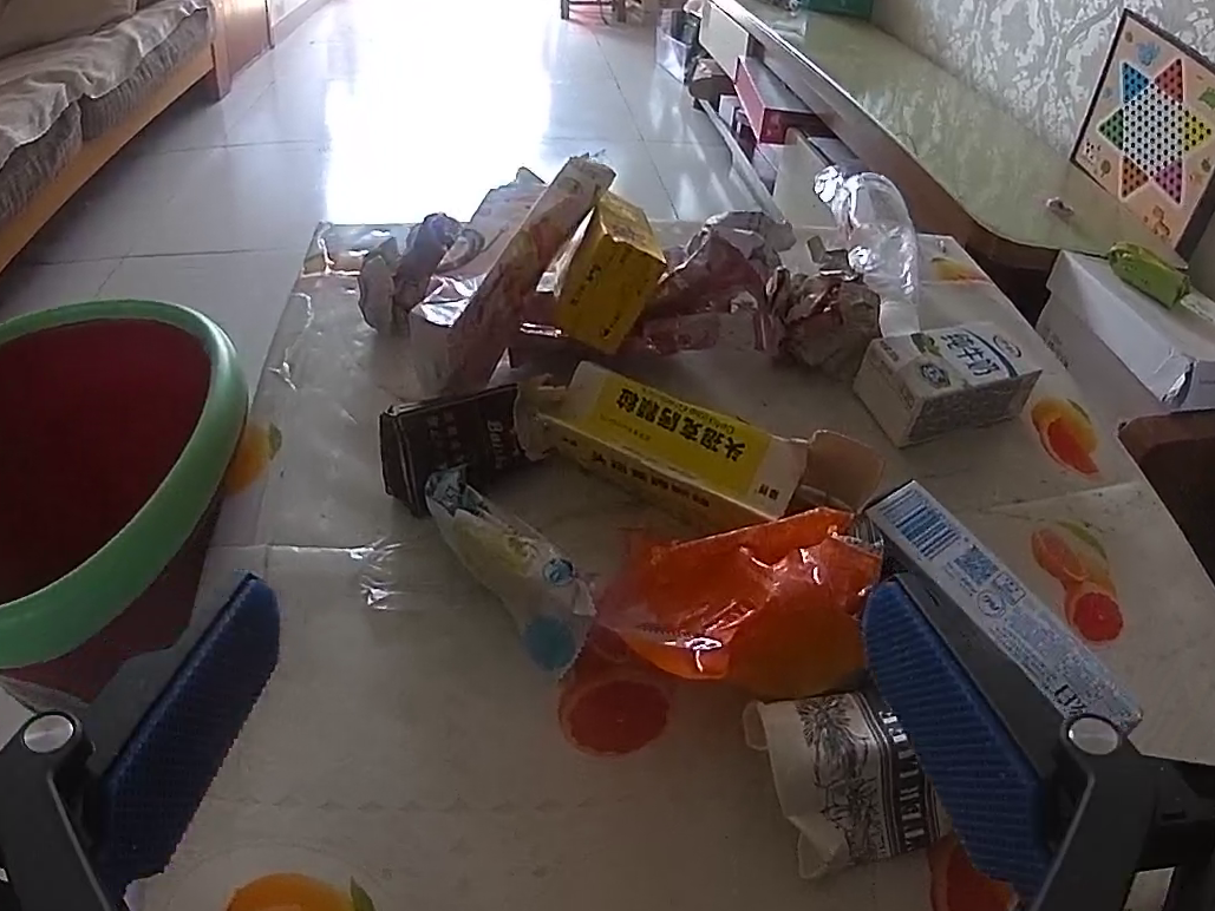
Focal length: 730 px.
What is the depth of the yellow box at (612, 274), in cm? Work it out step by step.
Real size ≈ 4.3 cm
Endpoints: (572, 255), (652, 293)
Size in the image = √((652 − 572)² + (293 − 255)²) = 89 px
Distance from the camera = focal length × real size / size in the image = 730 × 4.3 / 89 = 35.3 cm
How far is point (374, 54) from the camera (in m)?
2.465
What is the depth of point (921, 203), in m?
0.880
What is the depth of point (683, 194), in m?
1.629
